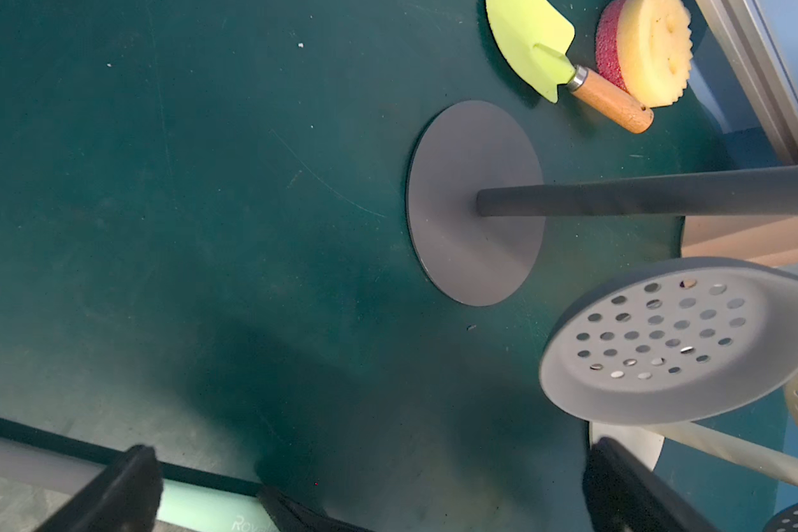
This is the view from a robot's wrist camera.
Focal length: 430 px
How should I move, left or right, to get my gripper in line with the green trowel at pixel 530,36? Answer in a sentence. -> Relative to the end effector, the green trowel at pixel 530,36 falls on the right.
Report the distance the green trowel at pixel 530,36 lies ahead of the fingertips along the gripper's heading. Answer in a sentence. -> Along the tool axis, the green trowel at pixel 530,36 sits beyond the tool tip by 28.9 cm.
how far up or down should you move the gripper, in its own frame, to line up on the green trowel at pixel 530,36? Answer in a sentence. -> For the arm to point straight at the green trowel at pixel 530,36, its up/down shift in the end effector's frame is 4.9 cm up.
